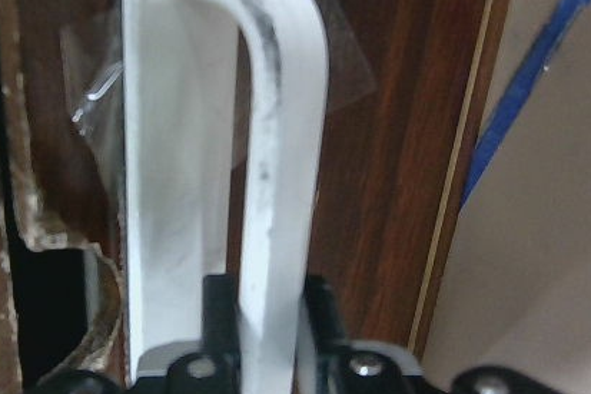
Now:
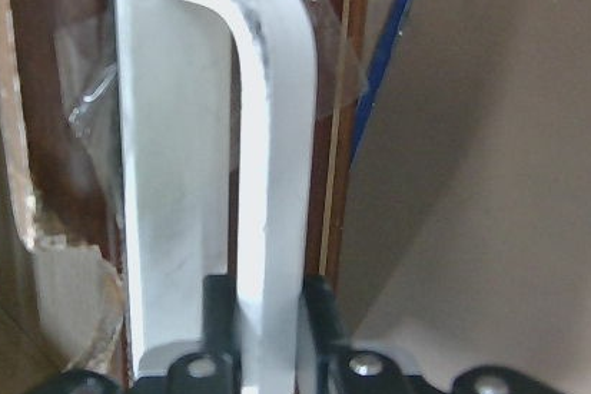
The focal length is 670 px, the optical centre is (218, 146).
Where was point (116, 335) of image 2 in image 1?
moved
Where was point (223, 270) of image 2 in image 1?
moved
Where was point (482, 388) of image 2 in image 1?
on the gripper
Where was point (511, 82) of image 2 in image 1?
out of view
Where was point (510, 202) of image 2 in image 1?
out of view
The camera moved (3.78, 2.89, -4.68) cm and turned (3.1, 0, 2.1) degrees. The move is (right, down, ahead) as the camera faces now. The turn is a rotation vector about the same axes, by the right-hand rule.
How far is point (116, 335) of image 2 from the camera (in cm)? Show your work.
In image 1: it moved, so can't triangulate
Estimated depth ≈ 15.8 cm
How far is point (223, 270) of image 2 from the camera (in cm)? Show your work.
In image 1: it moved, so can't triangulate
Estimated depth ≈ 15.3 cm
